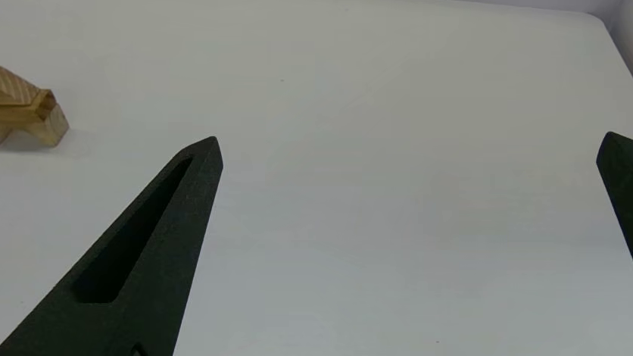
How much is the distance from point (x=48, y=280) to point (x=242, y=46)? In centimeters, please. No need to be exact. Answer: 30
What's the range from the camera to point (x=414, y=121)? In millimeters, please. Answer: 440
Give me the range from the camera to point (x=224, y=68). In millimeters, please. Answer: 499
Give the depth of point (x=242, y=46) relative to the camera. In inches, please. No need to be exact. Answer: 21
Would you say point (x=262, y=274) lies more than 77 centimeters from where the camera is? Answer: No.
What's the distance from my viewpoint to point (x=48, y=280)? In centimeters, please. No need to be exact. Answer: 33
